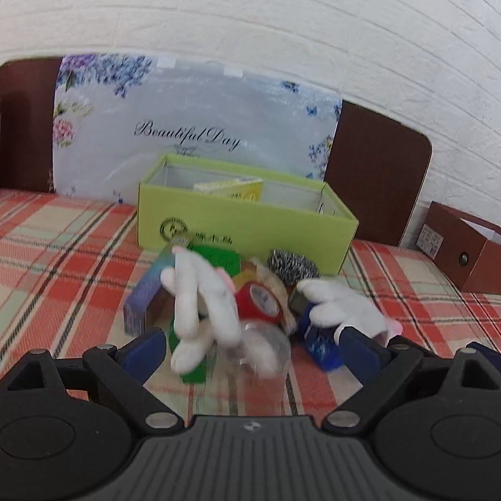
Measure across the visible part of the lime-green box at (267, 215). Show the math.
True span ≈ 27.5 cm
Opposite edges: (137, 199), (357, 227)
Span in pixels = √((357 − 137)² + (227 − 199)²) = 222 px
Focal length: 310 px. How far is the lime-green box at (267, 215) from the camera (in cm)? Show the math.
Distance = focal length × true span ÷ span in pixels = 310 × 27.5 ÷ 222 = 38.4 cm
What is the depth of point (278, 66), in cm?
43.8
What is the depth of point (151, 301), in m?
0.257
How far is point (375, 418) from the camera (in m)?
0.062
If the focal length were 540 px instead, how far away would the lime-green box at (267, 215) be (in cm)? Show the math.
Distance = focal length × true span ÷ span in pixels = 540 × 27.5 ÷ 222 = 66.9 cm
